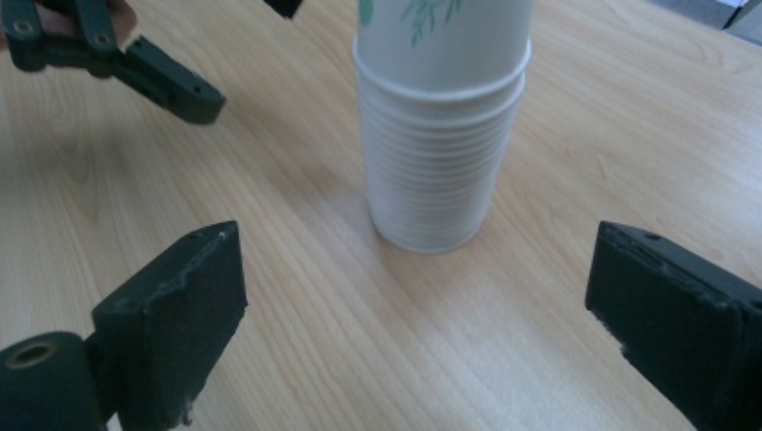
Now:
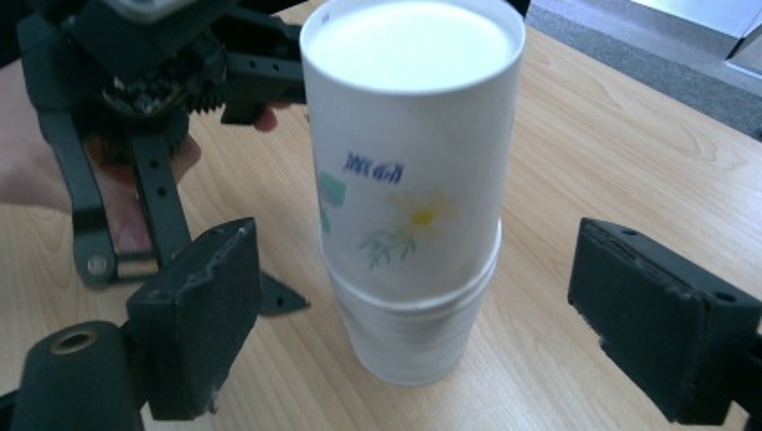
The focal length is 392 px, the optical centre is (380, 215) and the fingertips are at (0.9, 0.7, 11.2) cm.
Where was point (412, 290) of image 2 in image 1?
[452, 73]
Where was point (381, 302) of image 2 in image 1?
[419, 93]
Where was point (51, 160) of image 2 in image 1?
out of view
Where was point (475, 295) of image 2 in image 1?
[506, 104]
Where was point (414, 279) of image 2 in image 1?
[454, 59]
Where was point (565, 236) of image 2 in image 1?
[577, 130]
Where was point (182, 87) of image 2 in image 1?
out of view
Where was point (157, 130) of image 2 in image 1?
out of view
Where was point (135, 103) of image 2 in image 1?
out of view
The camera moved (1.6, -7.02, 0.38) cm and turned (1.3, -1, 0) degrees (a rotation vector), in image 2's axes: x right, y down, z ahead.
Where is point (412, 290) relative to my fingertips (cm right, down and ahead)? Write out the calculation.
In image 1: (452, 73)
Lens distortion: small
With the camera's turn undone = (452, 73) rotated by (-1.3, 1, 0) degrees = (458, 83)
Parallax in y = 83 − 290 = -207 px
Pixels from centre = 83 − 215 = -132 px
Depth = (focal length × move down − pixels from centre × move ahead) / parallax = (392 × (-7.02) − (-132) × 0.38) / (-207) = (-2751.84 − (-50.16)) / (-207) = -2701.68 / (-207) = 13.1 cm
Right of the camera = (x − centre x) × depth / focal length = (412 − 380) × 13.1 / 392 = 1.1 cm
Down from the camera = (y − centre y) × depth / focal length = (290 − 215) × 13.1 / 392 = 2.5 cm
From the fingertips = (right, down, depth) − fingertips = (1.1, 2.5, 13.1) − (0.9, 0.7, 11.2) = (0.2, 1.8, 1.9) cm
Between the fingers? no
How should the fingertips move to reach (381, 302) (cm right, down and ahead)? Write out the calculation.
In image 1: (419, 93)
Lens distortion: small
With the camera's turn undone = (419, 93) rotated by (-1.3, 1, 0) degrees = (426, 102)
Parallax in y = 102 − 302 = -200 px
Pixels from centre = 102 − 215 = -113 px
Depth = (focal length × move down − pixels from centre × move ahead) / parallax = (392 × (-7.02) − (-113) × 0.38) / (-200) = (-2751.84 − (-42.94)) / (-200) = -2708.9 / (-200) = 13.5 cm
Right of the camera = (x − centre x) × depth / focal length = (381 − 380) × 13.5 / 392 = 0.0 cm
Down from the camera = (y − centre y) × depth / focal length = (302 − 215) × 13.5 / 392 = 3.0 cm
From the fingertips = (right, down, depth) − fingertips = (0.0, 3.0, 13.5) − (0.9, 0.7, 11.2) = (-0.9, 2.3, 2.3) cm
Between the fingers? no
